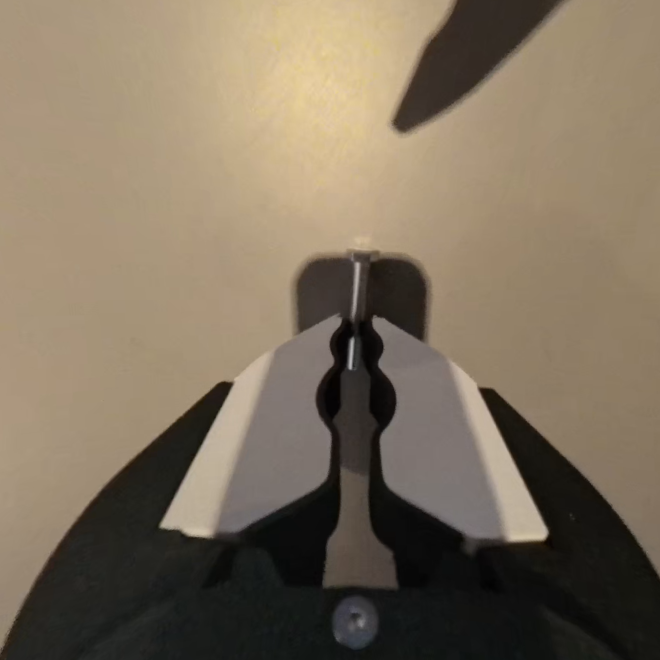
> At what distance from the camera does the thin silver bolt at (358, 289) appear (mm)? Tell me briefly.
135 mm.
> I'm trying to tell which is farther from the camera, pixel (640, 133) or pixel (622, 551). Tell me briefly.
Pixel (640, 133), by depth.
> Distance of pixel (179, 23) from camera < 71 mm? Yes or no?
no
